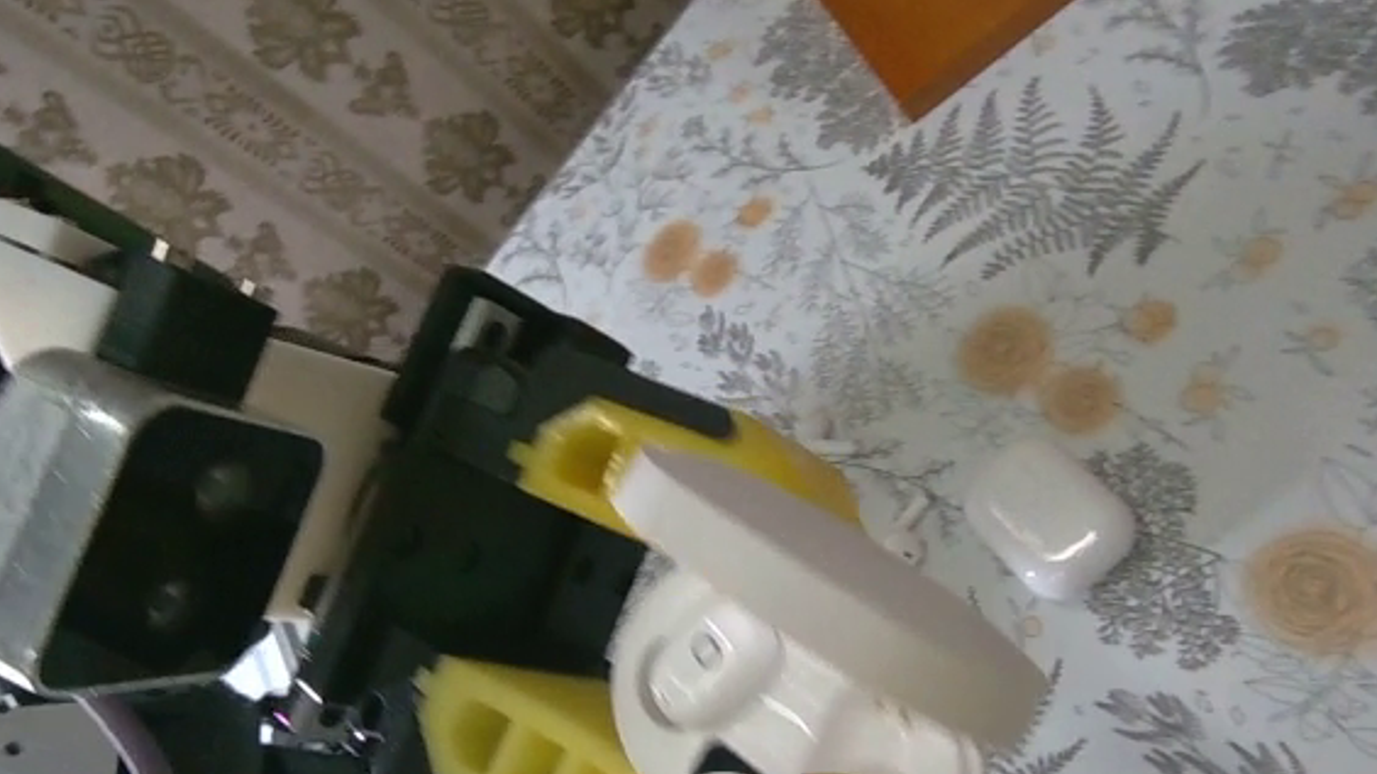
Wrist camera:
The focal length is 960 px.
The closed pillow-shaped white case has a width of 61 mm.
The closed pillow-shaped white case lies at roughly 336 mm from the camera.
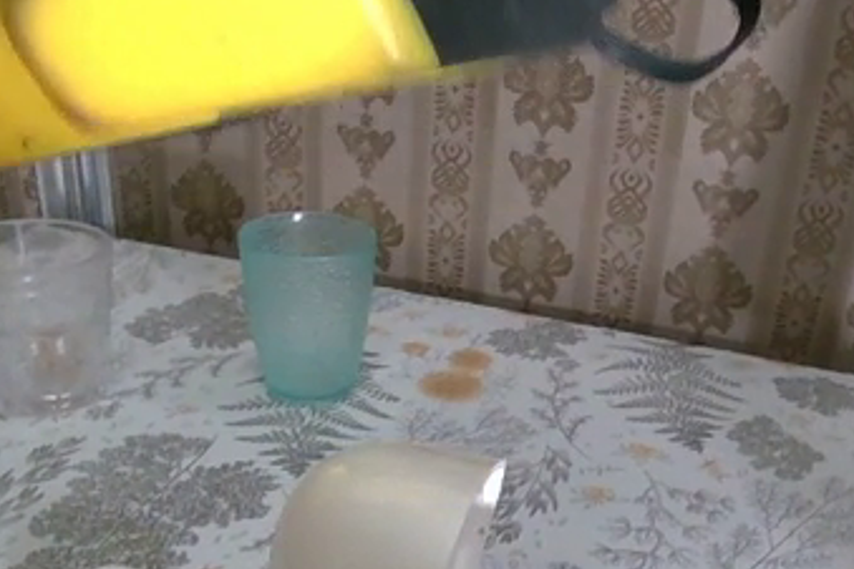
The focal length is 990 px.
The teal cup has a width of 67 mm.
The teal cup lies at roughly 545 mm from the camera.
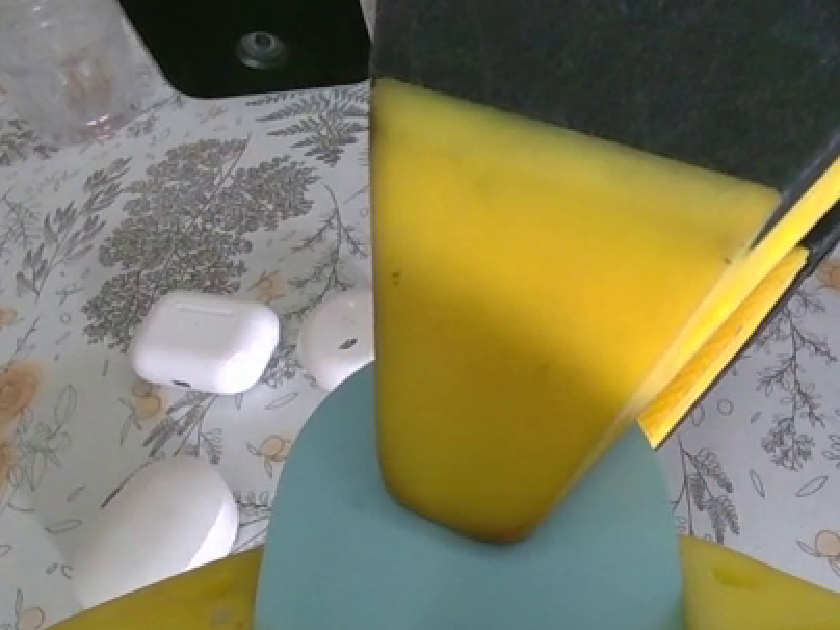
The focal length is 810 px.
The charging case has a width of 57 mm.
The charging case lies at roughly 328 mm from the camera.
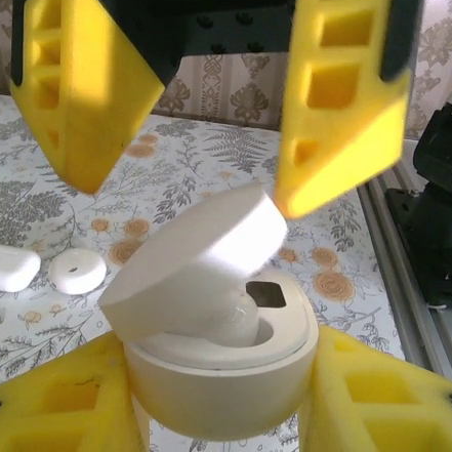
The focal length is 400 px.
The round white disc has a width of 49 mm.
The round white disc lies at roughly 344 mm from the camera.
